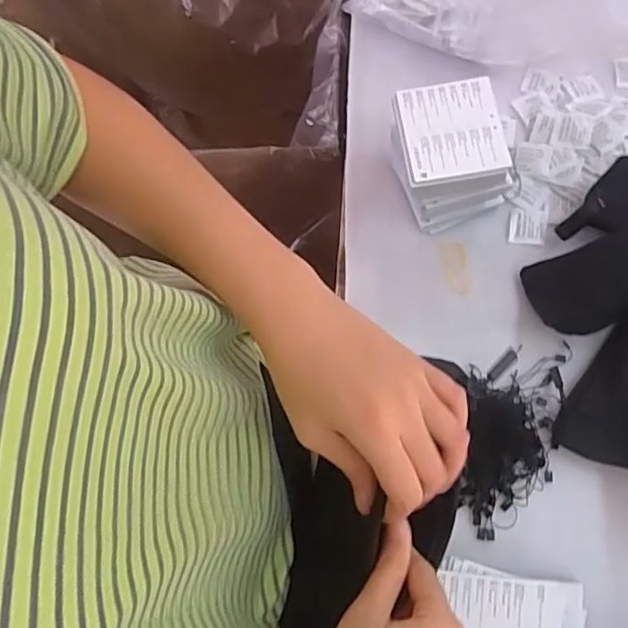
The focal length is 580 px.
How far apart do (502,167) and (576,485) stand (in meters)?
0.300

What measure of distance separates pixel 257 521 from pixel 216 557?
0.142 ft

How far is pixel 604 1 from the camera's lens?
535mm

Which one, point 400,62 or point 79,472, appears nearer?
point 79,472

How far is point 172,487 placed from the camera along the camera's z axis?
0.273 metres

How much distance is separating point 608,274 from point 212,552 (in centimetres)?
42.0

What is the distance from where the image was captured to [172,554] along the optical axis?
26.6 centimetres

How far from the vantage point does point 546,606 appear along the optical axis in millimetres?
450

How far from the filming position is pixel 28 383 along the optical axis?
21.6 centimetres

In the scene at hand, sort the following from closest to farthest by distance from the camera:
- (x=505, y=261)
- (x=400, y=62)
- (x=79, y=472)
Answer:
1. (x=79, y=472)
2. (x=505, y=261)
3. (x=400, y=62)

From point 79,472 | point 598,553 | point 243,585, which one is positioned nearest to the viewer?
point 79,472

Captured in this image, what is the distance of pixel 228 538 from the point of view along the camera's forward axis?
0.307 m

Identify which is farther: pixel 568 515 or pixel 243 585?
pixel 568 515

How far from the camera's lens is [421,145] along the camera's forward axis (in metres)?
0.518

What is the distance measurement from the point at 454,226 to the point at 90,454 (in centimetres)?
45.6

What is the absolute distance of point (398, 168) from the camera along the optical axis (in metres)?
0.623

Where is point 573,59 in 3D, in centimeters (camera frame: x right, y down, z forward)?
(29.3, -28.7, 60.5)

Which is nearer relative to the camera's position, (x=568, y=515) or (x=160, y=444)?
(x=160, y=444)

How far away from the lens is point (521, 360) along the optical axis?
1.761 ft

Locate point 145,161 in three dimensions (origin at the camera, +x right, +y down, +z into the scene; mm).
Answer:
(-93, -88, 355)

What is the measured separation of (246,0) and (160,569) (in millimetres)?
1013

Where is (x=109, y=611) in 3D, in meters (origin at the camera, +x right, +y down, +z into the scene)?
(-0.071, 0.108, 0.228)

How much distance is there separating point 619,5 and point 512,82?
0.439ft
